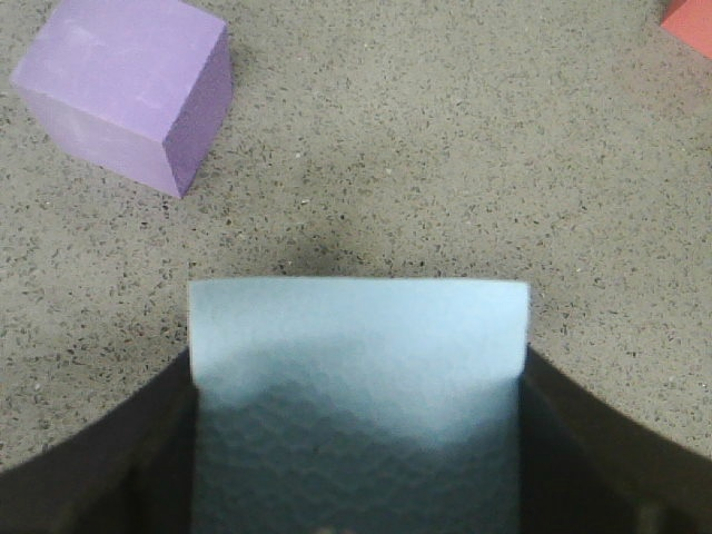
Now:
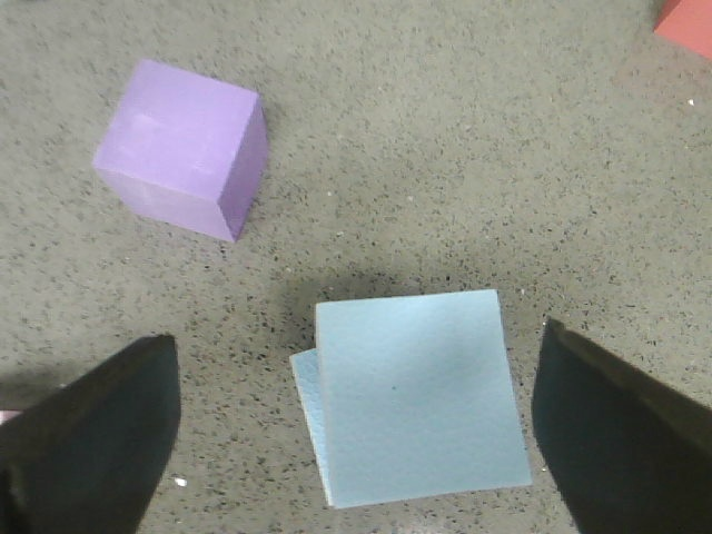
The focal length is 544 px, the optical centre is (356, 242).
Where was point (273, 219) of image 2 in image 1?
[229, 177]
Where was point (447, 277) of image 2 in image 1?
[421, 262]
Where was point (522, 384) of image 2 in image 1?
hidden
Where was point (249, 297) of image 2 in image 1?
[192, 263]
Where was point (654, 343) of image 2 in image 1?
[634, 354]
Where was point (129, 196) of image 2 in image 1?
[56, 127]
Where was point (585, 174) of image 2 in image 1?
[578, 166]
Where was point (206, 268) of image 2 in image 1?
[143, 225]
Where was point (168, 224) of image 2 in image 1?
[103, 168]
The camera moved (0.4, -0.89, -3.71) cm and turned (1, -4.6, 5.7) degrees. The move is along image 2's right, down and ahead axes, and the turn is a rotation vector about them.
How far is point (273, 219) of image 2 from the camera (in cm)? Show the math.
Same point in image 1: (229, 177)
Lens distortion: small
Without the rotation = (229, 177) rotated by (-1, 4.6, -5.7) degrees = (269, 198)
Disparity in y = 198 - 219 = -21 px
Pixels from centre = 198 - 242 = -44 px
Depth = (focal length * move down - pixels from centre * move ahead) / disparity = (544 * (-0.89) - (-44) * (-3.71)) / (-21) = (-484.16 - 163.24) / (-21) = -647.4 / (-21) = 30.8 cm
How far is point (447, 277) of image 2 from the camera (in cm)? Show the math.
Same point in image 1: (421, 262)
Lens distortion: small
Without the rotation = (421, 262) rotated by (-1, 4.6, -5.7) degrees = (468, 263)
Disparity in x = 468 - 447 = 21 px
Pixels from centre = 468 - 356 = 112 px
Depth = (focal length * move right - pixels from centre * move ahead) / disparity = (544 * 0.4 - 112 * (-3.71)) / 21 = (217.6 - (-415.52)) / 21 = 633.12 / 21 = 30.1 cm
